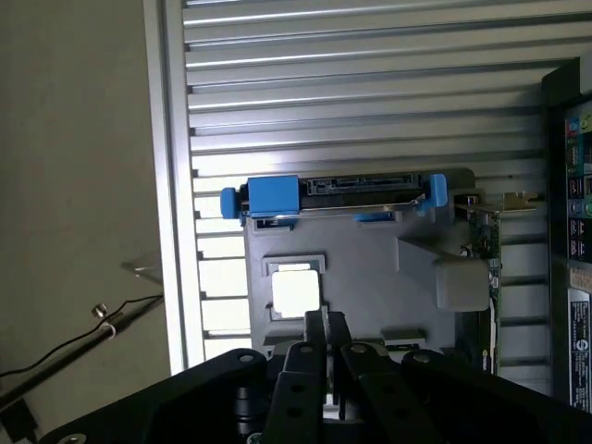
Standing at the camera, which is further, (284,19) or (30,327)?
(30,327)

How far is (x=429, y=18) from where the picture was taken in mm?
328

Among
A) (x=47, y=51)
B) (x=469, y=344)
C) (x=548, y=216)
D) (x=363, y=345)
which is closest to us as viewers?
(x=363, y=345)

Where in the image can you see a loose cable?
[104, 320]

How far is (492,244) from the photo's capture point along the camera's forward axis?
263mm

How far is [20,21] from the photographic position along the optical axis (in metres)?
1.214

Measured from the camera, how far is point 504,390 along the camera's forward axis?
8.8cm

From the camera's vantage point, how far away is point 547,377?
339 millimetres

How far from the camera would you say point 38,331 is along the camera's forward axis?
126.3cm

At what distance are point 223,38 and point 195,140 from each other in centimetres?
9.9

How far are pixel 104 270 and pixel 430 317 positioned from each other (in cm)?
117.9

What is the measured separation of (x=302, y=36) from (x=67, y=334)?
1.339m

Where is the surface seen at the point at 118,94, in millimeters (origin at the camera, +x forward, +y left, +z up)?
(1194, 584, 435)

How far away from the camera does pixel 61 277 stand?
4.078ft

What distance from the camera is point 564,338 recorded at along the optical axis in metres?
0.323

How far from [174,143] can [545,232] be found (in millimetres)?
361

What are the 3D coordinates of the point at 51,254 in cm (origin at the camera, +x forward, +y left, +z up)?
(124.2, 84.1, -9.9)

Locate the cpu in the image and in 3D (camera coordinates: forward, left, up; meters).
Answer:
[297, 290], at (0.328, -0.002, -0.058)

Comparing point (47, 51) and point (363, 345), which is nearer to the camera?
point (363, 345)

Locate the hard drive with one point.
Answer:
(342, 193)
